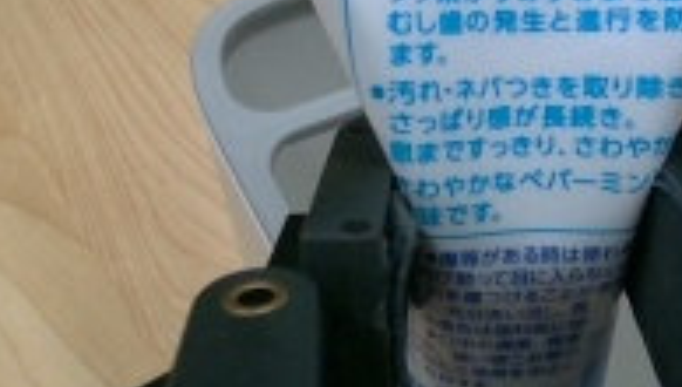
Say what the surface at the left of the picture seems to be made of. It seems to be made of light wood, or something with a wood-grain finish.
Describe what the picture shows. A white toothpaste tube with blue Japanese text is between dark gripper fingers, in front of a grey holder with openings on a light wood-grain surface.
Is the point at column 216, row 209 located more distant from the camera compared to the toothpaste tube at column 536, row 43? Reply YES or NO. YES.
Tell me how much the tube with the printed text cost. The photo doesn't show what the tube cost, so I can't tell.
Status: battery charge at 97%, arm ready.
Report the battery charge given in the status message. The battery charge is 97%.
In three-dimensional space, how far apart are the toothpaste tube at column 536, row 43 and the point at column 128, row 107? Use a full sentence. From the toothpaste tube at column 536, row 43 to the point at column 128, row 107 it is 9.7 in.
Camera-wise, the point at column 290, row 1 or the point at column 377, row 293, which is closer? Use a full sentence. Between the point at column 290, row 1 and the point at column 377, row 293, the lens is nearest to the point at column 377, row 293.
